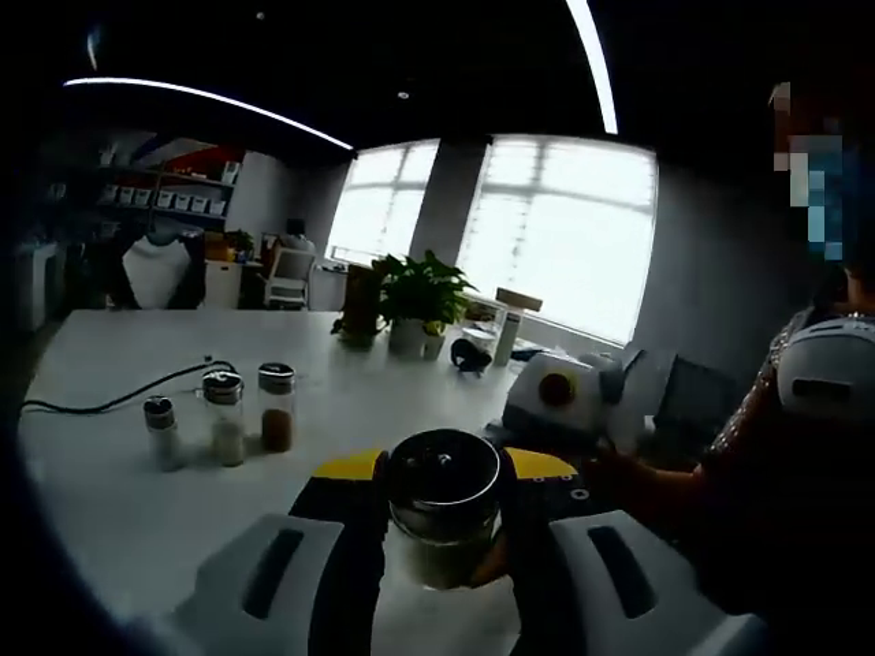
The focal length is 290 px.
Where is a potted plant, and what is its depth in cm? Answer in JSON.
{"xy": [424, 290], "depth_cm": 97.0}
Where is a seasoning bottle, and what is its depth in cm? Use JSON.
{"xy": [275, 375], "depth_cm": 33.4}
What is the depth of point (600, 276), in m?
2.167
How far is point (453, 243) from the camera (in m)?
2.854
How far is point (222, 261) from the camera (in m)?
2.110
